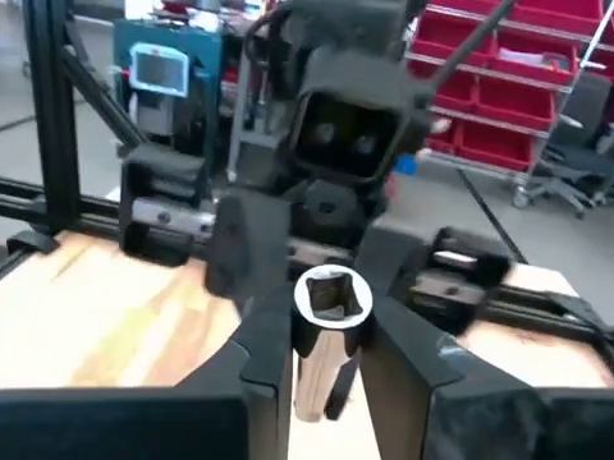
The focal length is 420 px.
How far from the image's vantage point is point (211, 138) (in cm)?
238.8

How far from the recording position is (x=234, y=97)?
2579mm

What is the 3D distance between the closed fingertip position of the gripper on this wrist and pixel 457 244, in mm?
99

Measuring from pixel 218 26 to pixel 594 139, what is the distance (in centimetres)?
316.1

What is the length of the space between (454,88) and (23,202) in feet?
11.01

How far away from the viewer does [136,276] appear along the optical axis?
0.49 metres

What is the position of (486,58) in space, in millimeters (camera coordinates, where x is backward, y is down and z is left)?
(-3138, -1281, -1331)

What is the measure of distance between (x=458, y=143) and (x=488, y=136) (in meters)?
0.23

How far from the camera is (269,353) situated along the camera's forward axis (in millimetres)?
69

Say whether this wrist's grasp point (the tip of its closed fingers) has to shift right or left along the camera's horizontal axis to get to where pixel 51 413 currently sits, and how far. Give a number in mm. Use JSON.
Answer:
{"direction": "left", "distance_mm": 26}

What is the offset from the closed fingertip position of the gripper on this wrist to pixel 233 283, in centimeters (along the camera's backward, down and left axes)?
(-6.1, 0.3, 3.5)

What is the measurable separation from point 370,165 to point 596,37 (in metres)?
3.66

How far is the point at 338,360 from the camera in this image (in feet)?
0.33

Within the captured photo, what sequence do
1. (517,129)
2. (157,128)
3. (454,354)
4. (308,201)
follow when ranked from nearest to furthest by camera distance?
1. (454,354)
2. (308,201)
3. (157,128)
4. (517,129)

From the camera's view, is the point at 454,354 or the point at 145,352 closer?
the point at 454,354

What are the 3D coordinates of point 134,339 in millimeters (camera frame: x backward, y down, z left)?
(-409, 111, 175)

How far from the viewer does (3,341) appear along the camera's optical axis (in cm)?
37.1

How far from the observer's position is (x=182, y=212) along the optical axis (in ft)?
0.61

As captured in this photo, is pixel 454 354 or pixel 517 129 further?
pixel 517 129

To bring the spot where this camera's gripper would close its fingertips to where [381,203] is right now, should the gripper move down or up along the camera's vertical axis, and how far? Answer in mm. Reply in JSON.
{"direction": "up", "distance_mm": 31}

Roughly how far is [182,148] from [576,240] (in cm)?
276.6

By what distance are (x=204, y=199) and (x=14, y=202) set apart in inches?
19.72

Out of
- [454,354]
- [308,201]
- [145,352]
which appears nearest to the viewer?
[454,354]

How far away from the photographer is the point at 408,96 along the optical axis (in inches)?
6.71

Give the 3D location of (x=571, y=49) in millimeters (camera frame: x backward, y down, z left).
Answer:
(-3061, -1303, -1895)

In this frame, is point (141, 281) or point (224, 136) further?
point (224, 136)

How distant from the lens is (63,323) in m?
0.41
